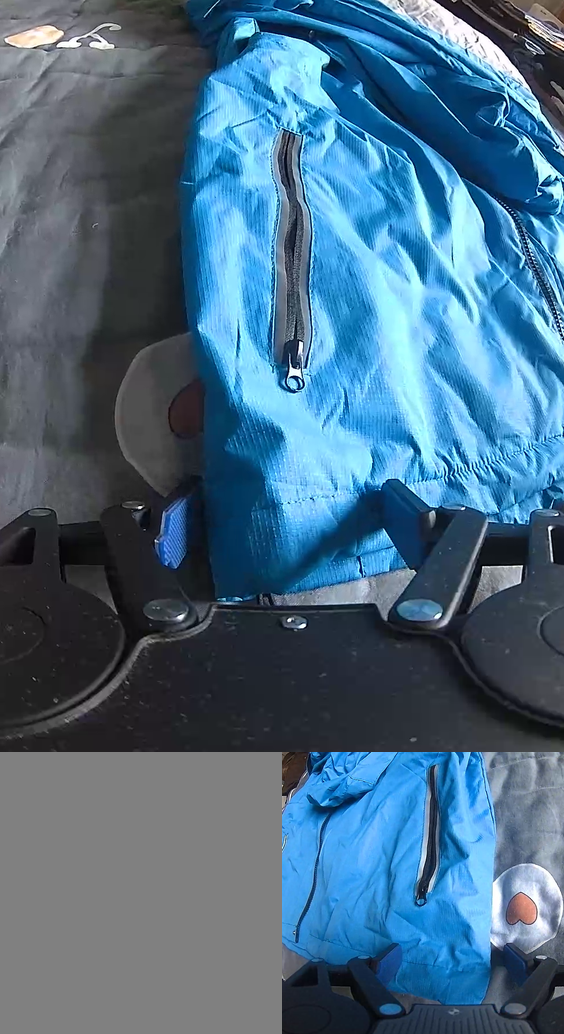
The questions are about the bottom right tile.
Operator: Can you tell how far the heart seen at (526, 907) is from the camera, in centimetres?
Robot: 14.3 cm
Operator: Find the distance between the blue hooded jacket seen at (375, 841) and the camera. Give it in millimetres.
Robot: 225 mm
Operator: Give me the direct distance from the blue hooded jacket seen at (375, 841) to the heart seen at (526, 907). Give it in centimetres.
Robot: 16.6 cm
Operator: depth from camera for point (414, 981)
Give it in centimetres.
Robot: 14.9 cm
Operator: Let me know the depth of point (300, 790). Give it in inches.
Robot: 16.7 in
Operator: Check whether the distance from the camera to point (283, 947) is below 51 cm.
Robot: Yes
